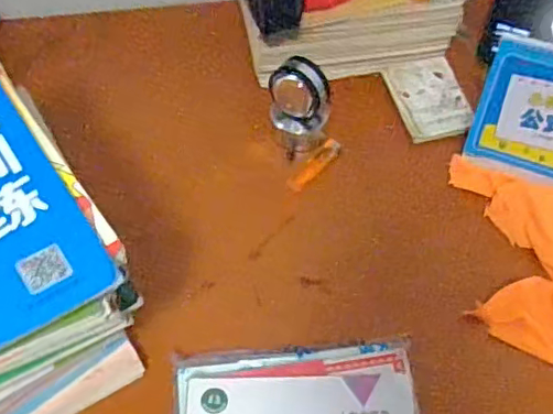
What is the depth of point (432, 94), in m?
0.80
